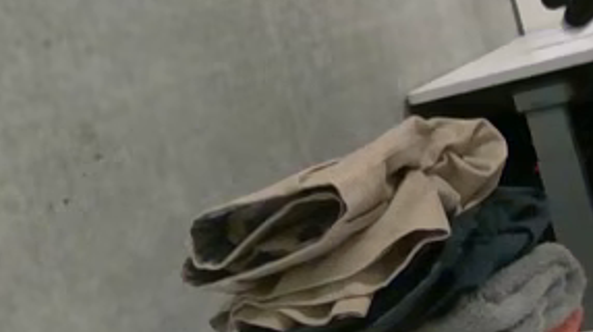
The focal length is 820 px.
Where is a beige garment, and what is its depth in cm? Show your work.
Location: (301, 218)
Edges: (194, 284), (502, 139)
Size in the image = √((502 − 194)² + (284 − 139)²) = 340 px
Physical size ≈ 24.8 cm
Depth = focal length × physical size / size in the image = 820 × 24.8 / 340 = 59.8 cm
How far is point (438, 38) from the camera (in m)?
2.044
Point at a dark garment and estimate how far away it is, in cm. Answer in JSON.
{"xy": [494, 231], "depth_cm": 56.4}
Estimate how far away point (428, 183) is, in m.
0.550
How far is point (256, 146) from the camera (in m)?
1.240
